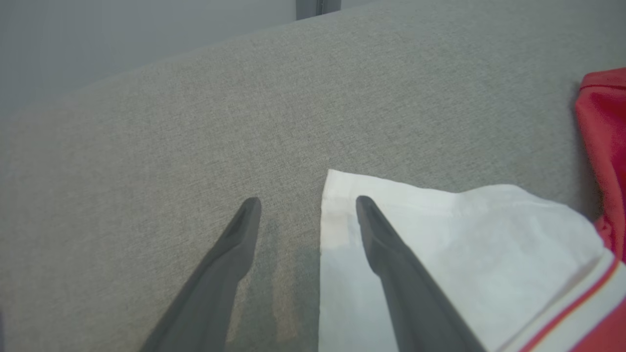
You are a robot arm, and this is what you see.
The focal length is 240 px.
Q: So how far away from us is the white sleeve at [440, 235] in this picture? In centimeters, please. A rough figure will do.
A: The depth is 14cm.
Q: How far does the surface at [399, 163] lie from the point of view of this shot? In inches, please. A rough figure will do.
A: Maybe 6in.
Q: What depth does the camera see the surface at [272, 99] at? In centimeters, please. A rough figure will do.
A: Roughly 19cm.
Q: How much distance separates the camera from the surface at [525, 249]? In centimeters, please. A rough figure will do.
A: 12cm.
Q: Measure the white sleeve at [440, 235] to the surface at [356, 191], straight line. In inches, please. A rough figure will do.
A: 2in or so.
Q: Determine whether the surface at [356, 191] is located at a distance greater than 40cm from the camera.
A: no
